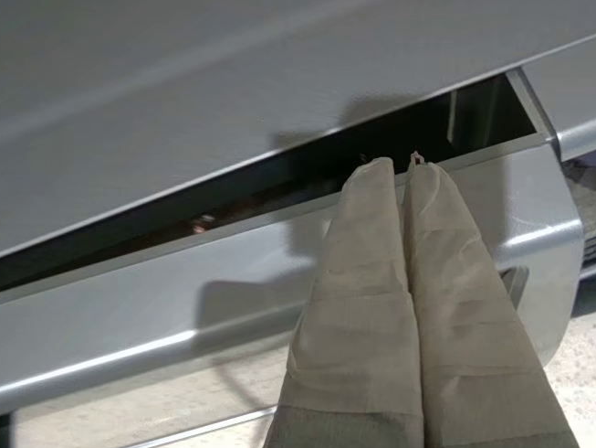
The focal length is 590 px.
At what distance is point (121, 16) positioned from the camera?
200 mm

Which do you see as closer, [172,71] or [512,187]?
[512,187]

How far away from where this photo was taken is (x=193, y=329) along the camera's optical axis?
0.161 meters

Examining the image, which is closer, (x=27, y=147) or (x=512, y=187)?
(x=512, y=187)

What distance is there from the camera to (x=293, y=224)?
15.6 cm

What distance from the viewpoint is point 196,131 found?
0.176 m

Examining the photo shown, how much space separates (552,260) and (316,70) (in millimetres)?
84

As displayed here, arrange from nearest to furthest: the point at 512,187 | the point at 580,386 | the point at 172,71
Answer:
the point at 512,187
the point at 172,71
the point at 580,386

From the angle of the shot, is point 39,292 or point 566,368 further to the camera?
point 566,368

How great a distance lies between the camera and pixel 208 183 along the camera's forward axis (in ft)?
0.566

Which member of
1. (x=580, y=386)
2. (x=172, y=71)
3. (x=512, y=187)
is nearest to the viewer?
(x=512, y=187)

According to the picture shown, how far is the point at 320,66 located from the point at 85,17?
0.088 m

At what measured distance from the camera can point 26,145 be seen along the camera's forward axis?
0.191 meters

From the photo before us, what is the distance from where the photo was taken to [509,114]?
0.522ft

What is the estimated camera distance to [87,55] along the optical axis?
198mm

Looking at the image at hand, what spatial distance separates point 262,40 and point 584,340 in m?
0.320

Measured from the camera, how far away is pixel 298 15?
18.1 cm

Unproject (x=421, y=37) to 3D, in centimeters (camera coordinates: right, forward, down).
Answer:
(3.6, 16.7, -5.3)

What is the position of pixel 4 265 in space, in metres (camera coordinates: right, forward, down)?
(-0.089, 0.186, 0.013)

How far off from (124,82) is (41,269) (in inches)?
2.52

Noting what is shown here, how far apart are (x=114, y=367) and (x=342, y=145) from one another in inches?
3.47

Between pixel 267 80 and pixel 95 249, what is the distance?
75 millimetres

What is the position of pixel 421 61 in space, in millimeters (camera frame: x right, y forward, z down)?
(35, 164, -46)
